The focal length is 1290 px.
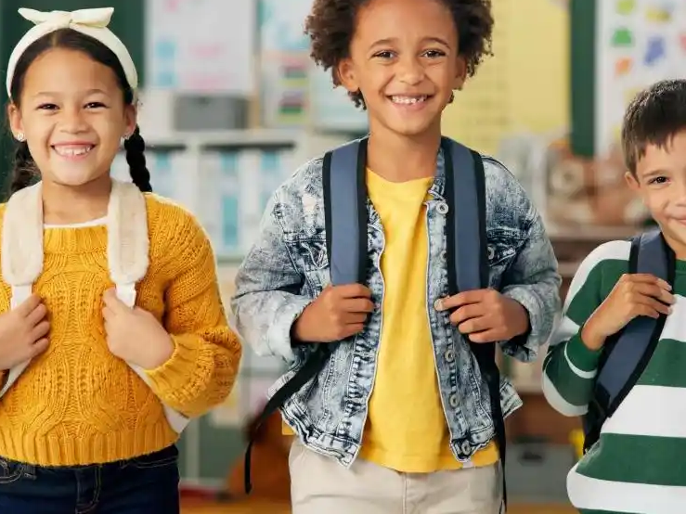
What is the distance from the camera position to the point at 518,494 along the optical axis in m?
4.67

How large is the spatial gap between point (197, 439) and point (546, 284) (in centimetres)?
317

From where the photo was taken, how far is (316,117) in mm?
5278

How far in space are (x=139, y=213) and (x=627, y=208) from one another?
338cm

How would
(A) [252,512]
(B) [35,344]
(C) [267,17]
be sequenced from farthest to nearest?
(C) [267,17]
(A) [252,512]
(B) [35,344]

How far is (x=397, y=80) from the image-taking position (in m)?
1.63

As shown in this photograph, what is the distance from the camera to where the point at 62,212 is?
1.66m

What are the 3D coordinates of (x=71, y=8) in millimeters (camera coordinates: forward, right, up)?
(5226, -1105, 1009)

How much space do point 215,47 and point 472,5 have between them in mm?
3741

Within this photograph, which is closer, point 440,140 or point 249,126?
point 440,140

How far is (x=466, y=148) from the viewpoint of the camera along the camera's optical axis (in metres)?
1.72

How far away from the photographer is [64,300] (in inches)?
63.3

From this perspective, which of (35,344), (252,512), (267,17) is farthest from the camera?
(267,17)

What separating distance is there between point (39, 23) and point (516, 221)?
681mm

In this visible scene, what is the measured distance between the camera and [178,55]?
5409 millimetres

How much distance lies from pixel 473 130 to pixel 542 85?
1.05 feet

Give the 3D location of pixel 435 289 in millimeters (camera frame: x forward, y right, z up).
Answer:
(1640, 118, -42)

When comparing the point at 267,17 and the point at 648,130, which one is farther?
the point at 267,17

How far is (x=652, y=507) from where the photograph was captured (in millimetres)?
1626

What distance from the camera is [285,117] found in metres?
5.30

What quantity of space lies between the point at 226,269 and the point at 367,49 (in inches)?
114

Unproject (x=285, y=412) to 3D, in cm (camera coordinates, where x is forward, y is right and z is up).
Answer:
(170, -8, -20)
